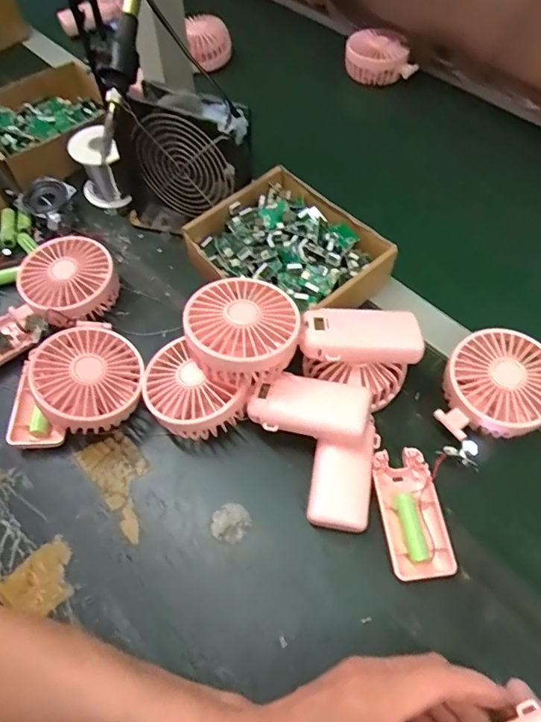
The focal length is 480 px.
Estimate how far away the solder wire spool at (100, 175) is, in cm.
54.8
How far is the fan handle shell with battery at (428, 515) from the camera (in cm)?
37.7
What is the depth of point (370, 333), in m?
0.373
